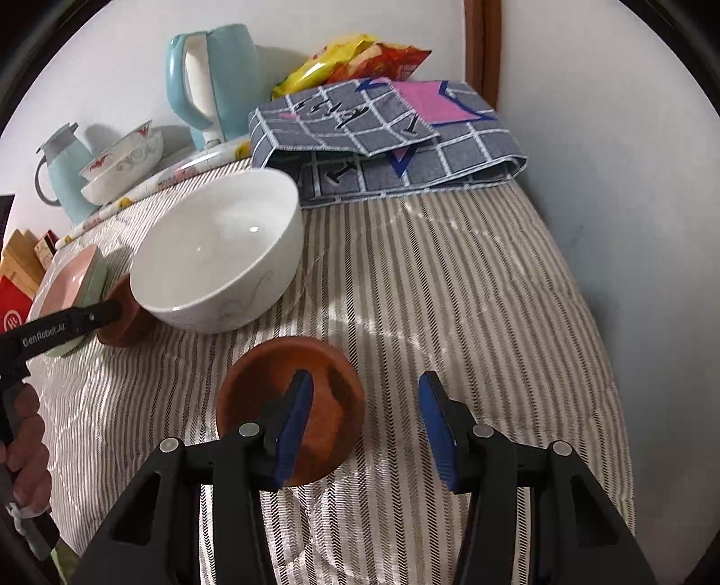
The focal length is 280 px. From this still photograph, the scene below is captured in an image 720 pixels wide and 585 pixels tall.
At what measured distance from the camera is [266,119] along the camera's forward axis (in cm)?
21.9

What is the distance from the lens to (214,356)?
161 mm

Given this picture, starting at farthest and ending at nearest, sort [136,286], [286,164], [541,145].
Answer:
[541,145], [286,164], [136,286]

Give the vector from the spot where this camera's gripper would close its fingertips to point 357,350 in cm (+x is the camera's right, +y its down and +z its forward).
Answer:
(-0.6, -1.1, 2.8)

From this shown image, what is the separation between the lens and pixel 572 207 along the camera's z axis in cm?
27.6

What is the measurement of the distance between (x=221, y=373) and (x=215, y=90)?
362 millimetres

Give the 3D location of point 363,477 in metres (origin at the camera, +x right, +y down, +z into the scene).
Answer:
(-0.001, 0.085, 0.119)

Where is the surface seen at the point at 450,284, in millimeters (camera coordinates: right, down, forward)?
(55, -14, 175)

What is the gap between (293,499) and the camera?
0.11m

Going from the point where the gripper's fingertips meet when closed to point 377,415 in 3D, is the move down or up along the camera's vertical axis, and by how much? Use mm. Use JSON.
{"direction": "down", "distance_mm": 20}

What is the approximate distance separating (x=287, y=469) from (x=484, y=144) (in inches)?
10.59

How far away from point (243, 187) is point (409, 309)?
0.484ft

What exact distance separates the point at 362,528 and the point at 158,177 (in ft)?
1.55

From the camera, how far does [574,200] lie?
268 mm

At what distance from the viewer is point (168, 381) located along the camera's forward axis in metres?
0.15

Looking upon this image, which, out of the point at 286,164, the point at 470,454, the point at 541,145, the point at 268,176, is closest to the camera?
the point at 470,454

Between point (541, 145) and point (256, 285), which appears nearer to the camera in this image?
point (256, 285)

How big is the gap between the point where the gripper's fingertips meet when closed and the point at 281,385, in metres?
0.04

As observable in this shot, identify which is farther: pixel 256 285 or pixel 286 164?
pixel 286 164

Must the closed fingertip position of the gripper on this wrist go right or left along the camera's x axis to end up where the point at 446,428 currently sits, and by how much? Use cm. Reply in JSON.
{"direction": "right", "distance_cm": 2.4}

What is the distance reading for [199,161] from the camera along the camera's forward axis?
28.8 cm

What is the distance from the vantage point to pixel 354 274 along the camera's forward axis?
0.609 ft

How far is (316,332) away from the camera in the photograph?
0.542 feet

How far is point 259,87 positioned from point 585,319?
1.538 ft

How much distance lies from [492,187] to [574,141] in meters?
0.17

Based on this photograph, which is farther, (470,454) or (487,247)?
(487,247)

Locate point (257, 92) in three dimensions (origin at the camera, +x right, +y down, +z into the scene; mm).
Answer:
(-155, -306, 287)
